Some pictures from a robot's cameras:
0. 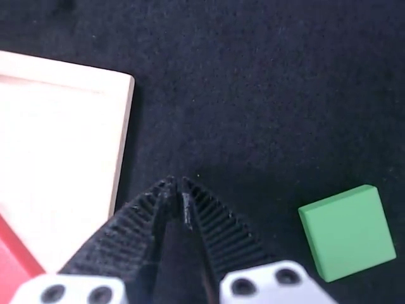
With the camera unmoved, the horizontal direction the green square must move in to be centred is left.
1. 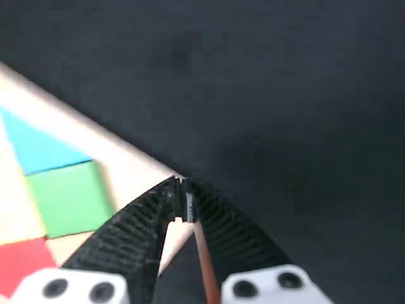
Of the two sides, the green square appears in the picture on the left.
